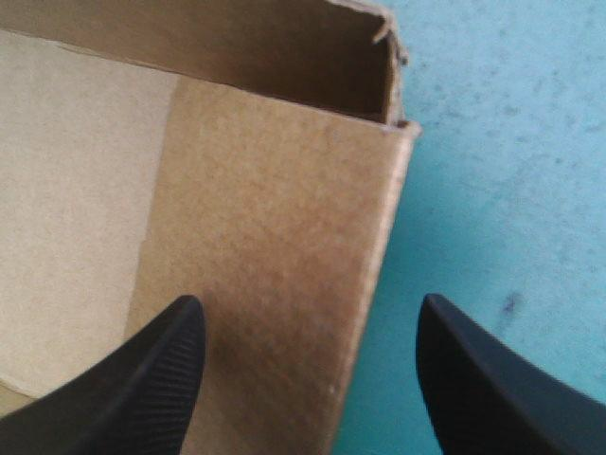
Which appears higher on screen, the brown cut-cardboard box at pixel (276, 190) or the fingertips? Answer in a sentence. In the image, the brown cut-cardboard box at pixel (276, 190) appears higher than the fingertips.
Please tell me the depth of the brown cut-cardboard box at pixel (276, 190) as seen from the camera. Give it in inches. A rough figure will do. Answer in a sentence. It's about 4 inches away.
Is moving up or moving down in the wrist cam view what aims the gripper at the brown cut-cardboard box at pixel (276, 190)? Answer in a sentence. Shift up, then it points at the brown cut-cardboard box at pixel (276, 190).
